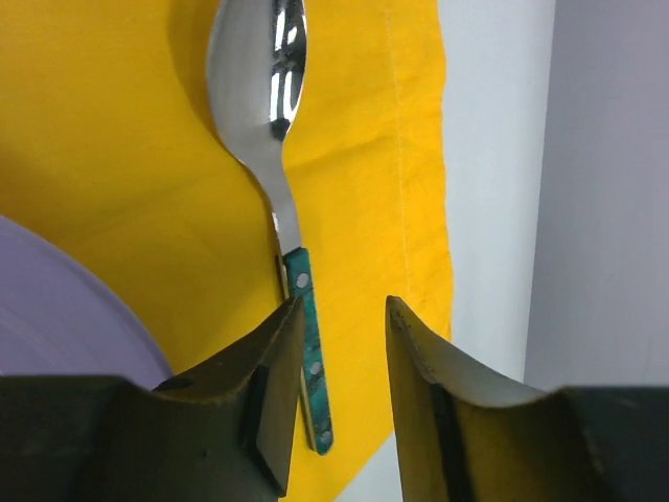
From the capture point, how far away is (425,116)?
8.41 inches

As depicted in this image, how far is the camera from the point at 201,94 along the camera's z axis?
4.85 inches

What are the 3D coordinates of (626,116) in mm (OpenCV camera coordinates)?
(251, -118, 353)

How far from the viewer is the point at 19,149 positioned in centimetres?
9.5

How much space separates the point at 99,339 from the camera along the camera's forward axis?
103mm

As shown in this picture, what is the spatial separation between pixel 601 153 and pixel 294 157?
0.346 metres

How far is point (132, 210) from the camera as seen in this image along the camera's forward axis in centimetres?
11.6

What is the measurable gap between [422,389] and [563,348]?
496 mm

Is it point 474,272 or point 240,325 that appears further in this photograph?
point 474,272

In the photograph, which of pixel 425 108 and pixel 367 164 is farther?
pixel 425 108

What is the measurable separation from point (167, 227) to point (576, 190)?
40.4 cm

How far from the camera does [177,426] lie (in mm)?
48

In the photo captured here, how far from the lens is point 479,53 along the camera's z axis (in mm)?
242

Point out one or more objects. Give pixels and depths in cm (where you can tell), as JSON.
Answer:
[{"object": "handle", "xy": [308, 333]}, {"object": "spoon", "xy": [274, 126], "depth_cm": 14.0}]

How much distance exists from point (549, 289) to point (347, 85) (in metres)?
0.400

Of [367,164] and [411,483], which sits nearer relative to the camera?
[411,483]

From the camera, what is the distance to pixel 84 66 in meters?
0.100

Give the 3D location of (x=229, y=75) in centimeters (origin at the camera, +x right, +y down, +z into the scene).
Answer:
(-3.4, -5.4, 12.4)
